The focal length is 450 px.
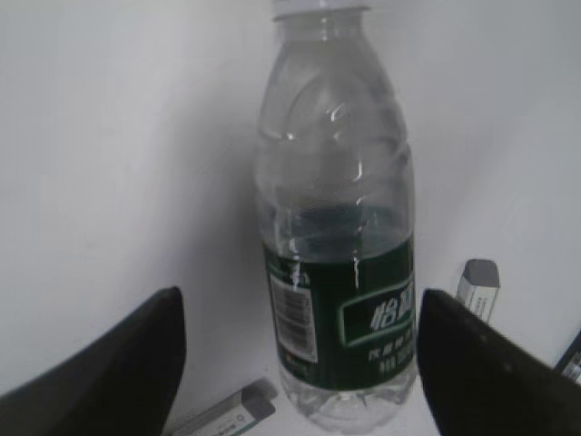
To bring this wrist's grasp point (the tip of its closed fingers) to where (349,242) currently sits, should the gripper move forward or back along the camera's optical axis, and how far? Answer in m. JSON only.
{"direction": "forward", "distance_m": 0.034}

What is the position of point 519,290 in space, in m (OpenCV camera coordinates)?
(0.118, 0.045, 0.232)

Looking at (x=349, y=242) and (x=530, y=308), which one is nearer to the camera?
(x=349, y=242)

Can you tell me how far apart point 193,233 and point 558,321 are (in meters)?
0.20

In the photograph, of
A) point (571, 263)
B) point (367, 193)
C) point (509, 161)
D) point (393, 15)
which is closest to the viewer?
point (367, 193)

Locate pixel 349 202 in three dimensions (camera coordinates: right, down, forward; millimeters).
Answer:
(20, 0, 151)

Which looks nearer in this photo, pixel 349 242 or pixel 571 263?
pixel 349 242

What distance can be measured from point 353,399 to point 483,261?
9.7 cm

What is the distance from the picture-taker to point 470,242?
21.9cm

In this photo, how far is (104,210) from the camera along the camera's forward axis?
197mm

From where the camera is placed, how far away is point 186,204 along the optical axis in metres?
0.20

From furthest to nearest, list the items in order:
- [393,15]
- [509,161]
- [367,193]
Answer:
[509,161], [393,15], [367,193]

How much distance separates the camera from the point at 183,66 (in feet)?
0.59

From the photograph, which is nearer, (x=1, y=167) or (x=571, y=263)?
(x=1, y=167)

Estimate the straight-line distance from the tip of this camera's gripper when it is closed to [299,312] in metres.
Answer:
0.05

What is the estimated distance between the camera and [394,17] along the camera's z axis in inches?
7.05

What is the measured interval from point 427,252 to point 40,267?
181 mm

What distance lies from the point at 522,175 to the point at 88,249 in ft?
0.66

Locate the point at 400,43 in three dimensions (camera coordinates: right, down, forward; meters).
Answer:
(0.045, -0.065, 0.183)

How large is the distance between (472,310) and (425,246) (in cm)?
3.9

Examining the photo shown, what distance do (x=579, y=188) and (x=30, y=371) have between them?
11.06 inches

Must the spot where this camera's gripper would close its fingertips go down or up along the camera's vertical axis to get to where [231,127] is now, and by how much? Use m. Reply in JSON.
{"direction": "up", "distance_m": 0.067}

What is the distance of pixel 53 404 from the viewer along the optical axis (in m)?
0.07

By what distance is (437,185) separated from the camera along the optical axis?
0.679 feet

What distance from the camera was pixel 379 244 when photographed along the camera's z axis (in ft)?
0.51

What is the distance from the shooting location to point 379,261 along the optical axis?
156 mm

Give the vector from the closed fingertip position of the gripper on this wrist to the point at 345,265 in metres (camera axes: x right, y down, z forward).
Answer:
(0.016, -0.013, 0.035)
